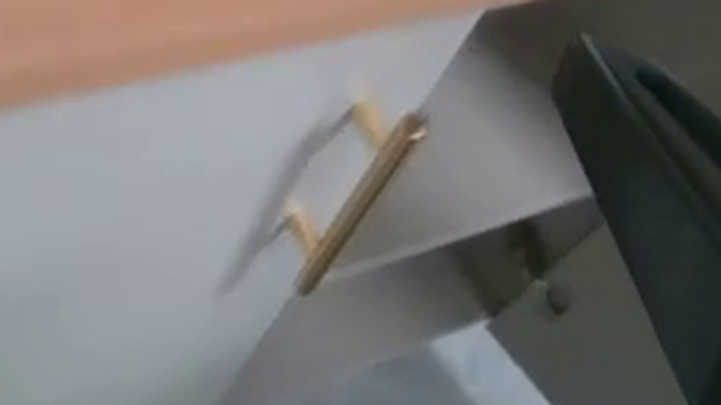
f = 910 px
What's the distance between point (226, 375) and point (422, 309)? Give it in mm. ~358 millimeters
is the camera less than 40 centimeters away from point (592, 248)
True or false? false
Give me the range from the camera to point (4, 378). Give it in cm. ~44.7 centimeters
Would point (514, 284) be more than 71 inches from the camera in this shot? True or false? false
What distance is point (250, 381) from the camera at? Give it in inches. ~34.0 inches
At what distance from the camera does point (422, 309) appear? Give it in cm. ~97.8 centimeters
